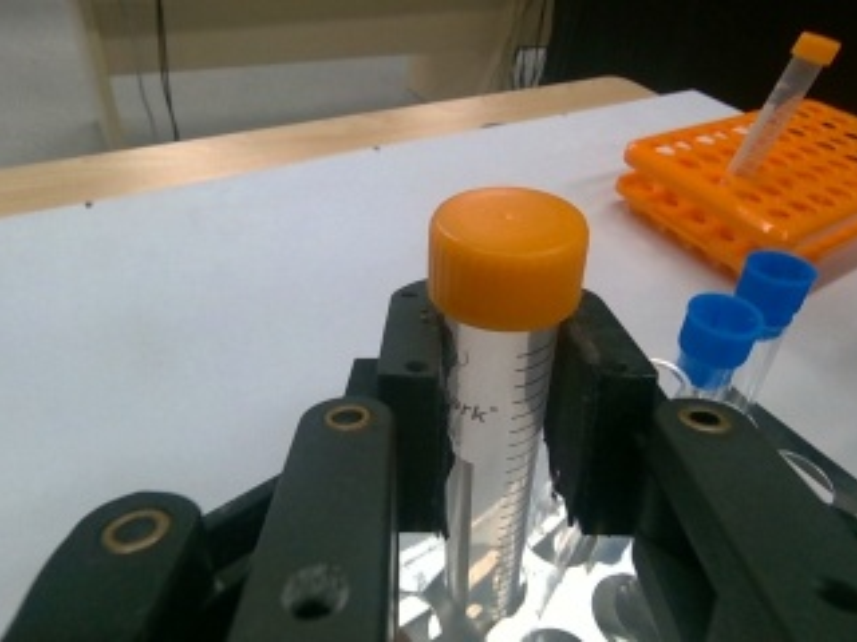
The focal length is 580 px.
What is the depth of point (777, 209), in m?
0.339
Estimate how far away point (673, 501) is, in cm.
6.7
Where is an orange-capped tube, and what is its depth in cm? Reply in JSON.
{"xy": [507, 231], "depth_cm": 8.6}
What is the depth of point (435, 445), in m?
0.081
